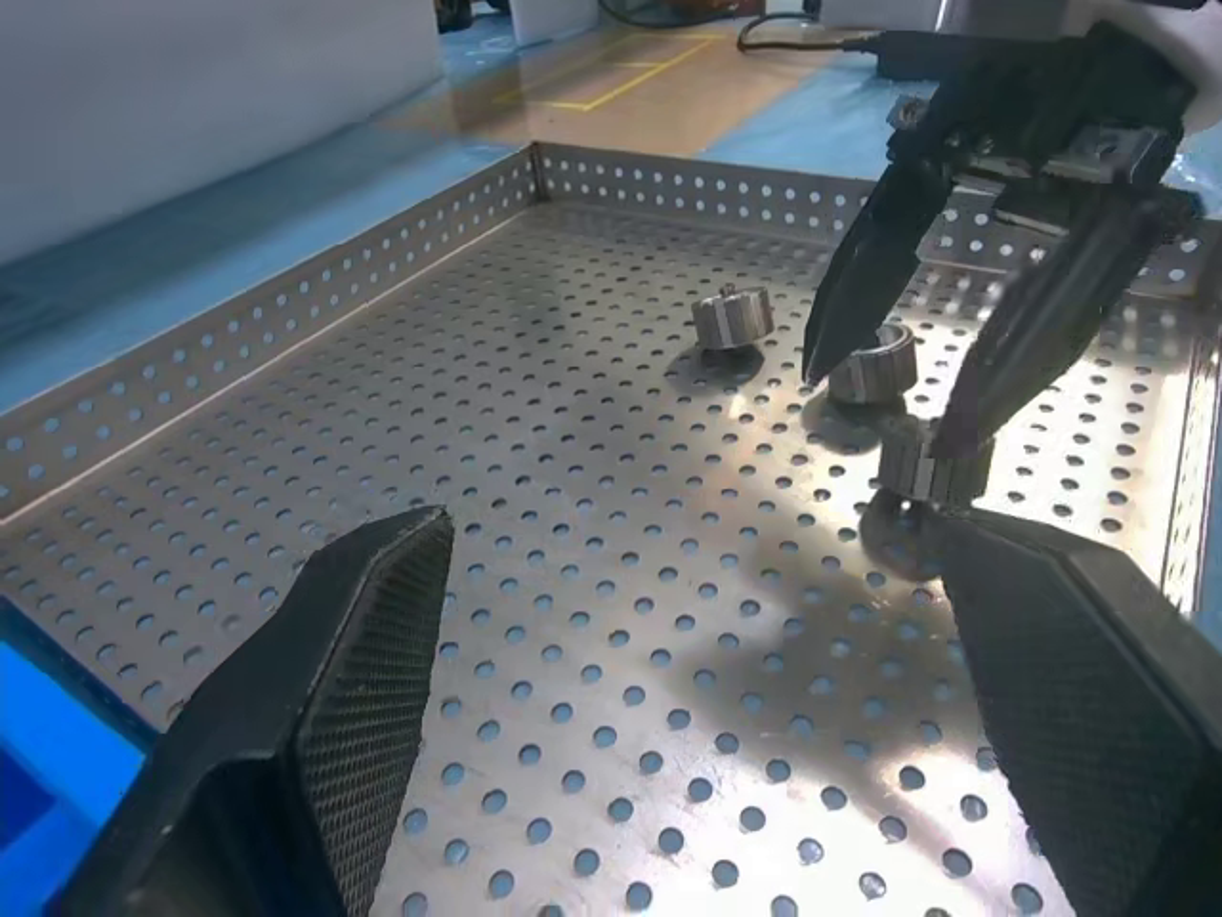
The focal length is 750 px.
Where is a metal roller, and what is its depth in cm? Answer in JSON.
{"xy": [732, 319], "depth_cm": 33.8}
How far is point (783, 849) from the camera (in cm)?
17.9
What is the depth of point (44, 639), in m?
0.238
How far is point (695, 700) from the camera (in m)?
0.213
